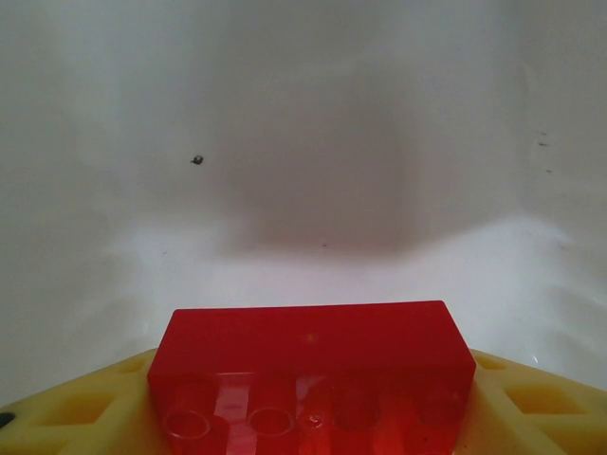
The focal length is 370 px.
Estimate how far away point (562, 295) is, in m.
0.113
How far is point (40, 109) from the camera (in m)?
0.100
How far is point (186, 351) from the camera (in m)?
0.073
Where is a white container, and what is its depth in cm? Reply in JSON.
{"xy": [401, 151], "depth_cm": 11.5}
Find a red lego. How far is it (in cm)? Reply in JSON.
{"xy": [340, 379], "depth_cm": 6.8}
